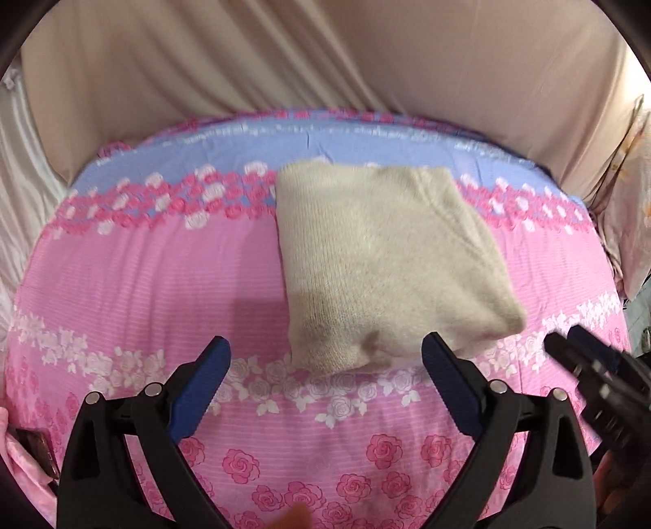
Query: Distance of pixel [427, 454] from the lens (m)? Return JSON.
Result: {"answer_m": 0.185}
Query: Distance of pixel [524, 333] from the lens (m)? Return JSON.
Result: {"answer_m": 0.255}
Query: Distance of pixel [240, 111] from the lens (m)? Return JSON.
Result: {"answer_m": 0.482}
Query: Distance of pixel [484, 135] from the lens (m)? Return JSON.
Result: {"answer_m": 0.482}
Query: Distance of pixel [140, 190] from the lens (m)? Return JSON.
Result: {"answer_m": 0.341}
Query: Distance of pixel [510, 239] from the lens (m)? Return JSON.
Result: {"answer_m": 0.342}
